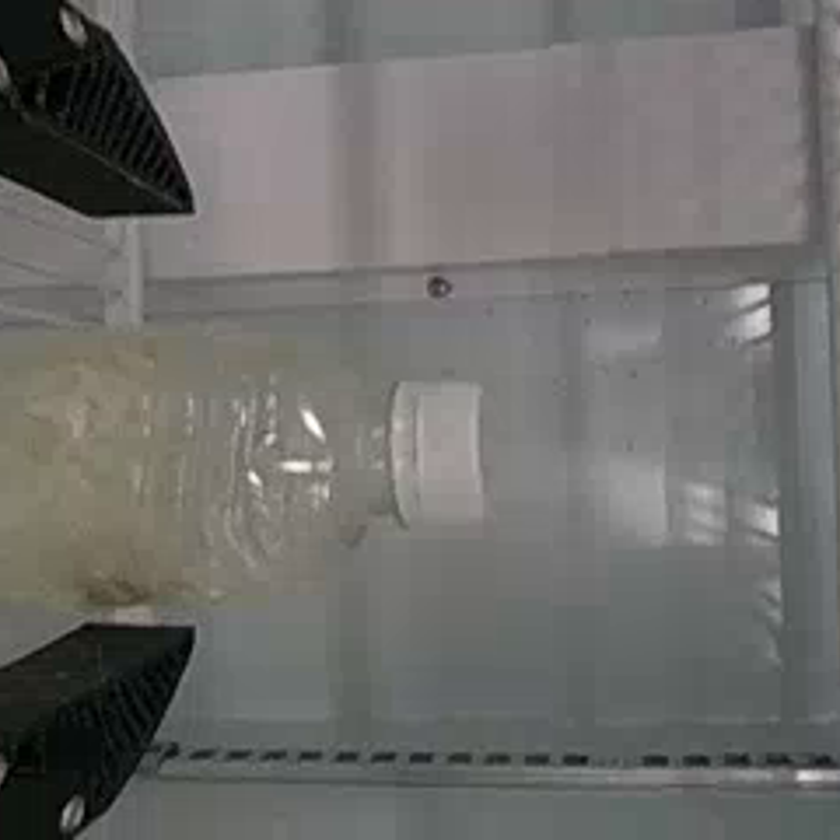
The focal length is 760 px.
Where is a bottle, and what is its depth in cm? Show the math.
Position in the image: (82, 470)
Edge pixels: (152, 335), (157, 604)
Apparent size = √((157 - 152)² + (604 - 335)²) = 269 px
Physical size ≈ 5.8 cm
Distance = focal length × physical size / apparent size = 760 × 5.8 / 269 = 16.4 cm
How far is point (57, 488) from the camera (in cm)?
15.0
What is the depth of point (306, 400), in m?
0.158
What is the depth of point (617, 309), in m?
0.316
